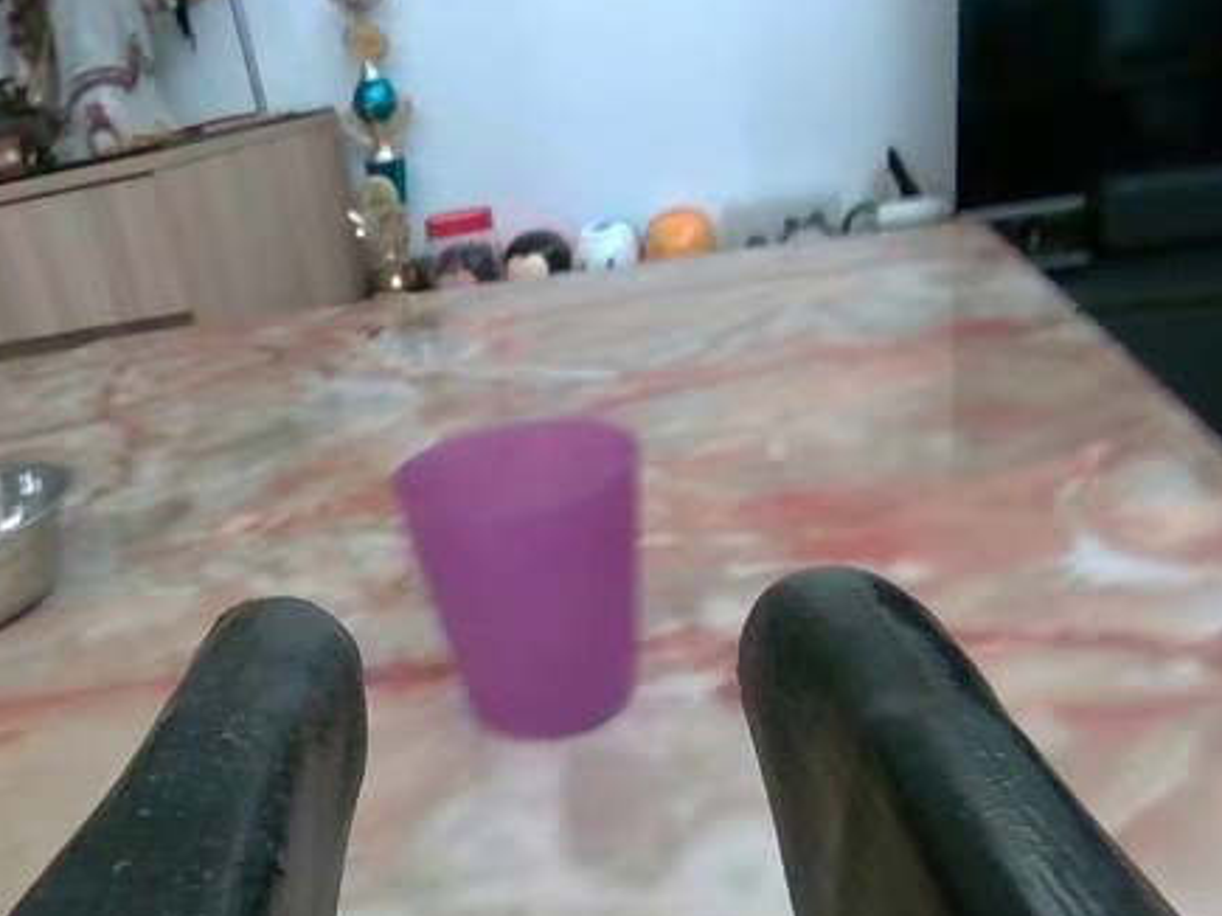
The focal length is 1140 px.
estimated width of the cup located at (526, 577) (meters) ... 0.062
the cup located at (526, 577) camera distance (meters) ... 0.317
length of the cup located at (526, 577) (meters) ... 0.099
